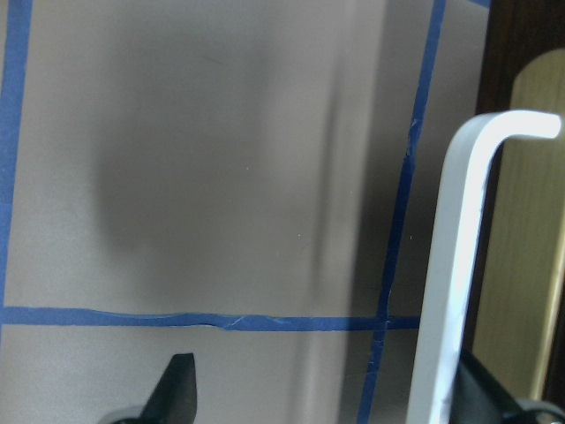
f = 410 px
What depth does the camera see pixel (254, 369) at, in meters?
0.275 m

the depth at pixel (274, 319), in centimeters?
27.5 cm

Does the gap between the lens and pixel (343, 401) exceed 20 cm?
Yes

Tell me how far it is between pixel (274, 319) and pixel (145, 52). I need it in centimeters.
18.2 cm

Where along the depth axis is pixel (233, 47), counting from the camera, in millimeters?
240 mm

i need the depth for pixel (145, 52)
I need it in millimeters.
225 mm

